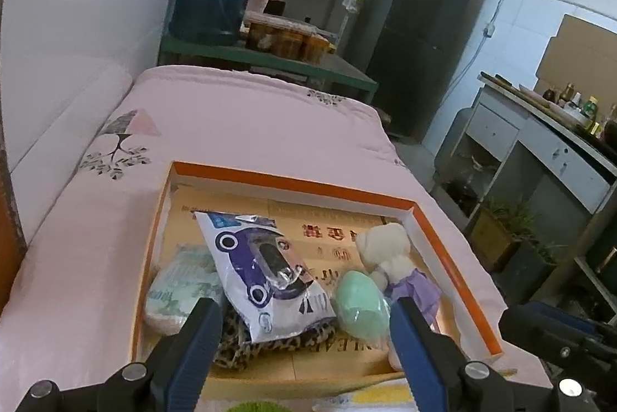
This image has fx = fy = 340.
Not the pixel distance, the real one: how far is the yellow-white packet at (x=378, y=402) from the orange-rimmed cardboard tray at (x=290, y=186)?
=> Close to 25.6cm.
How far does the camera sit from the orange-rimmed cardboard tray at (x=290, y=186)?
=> About 37.2cm from the camera.
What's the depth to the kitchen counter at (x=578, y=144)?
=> That's 91.8cm.
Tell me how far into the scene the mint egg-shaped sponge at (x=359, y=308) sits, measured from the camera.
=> The depth is 24.0cm.
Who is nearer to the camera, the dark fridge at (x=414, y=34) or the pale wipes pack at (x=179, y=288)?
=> I'd say the pale wipes pack.
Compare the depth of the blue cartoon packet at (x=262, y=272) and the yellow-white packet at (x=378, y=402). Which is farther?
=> The blue cartoon packet is farther.
